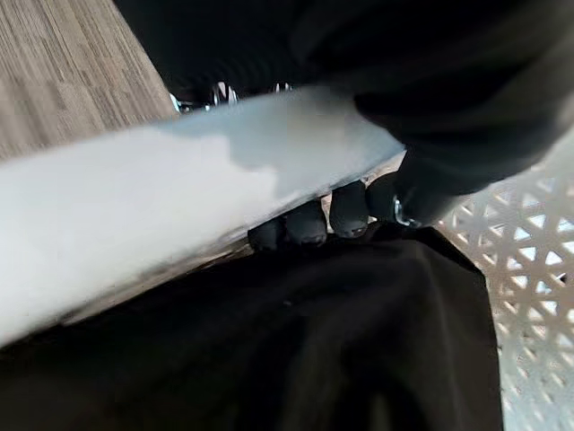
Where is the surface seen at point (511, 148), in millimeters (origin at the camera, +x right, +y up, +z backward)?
(47, 18, -61)

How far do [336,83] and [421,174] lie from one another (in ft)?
0.118

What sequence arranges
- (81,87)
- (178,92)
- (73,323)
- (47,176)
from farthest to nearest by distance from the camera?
(81,87) → (73,323) → (178,92) → (47,176)

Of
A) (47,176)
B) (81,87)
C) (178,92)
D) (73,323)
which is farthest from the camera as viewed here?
(81,87)

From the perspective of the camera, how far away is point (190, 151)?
72 millimetres

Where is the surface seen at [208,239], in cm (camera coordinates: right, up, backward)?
(-2.4, -0.2, -7.9)

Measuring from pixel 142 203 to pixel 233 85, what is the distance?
38 millimetres

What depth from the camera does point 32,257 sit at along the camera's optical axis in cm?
6.4

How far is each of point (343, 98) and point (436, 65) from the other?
32 millimetres

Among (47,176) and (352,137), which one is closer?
(47,176)

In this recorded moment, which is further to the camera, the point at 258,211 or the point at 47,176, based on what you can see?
the point at 258,211

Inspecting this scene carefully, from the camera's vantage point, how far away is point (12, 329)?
67 millimetres

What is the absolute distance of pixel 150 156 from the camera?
0.066 metres

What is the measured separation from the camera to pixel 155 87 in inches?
35.98

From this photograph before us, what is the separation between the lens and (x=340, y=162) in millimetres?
88

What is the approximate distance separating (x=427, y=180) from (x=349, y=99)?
33 millimetres

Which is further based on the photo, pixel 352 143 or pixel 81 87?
pixel 81 87

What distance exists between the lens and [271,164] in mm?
83

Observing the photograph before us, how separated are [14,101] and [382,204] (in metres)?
0.854

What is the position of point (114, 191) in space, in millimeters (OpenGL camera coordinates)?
(-41, 9, -64)

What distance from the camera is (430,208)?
91 mm

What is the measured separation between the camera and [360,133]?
8.7cm
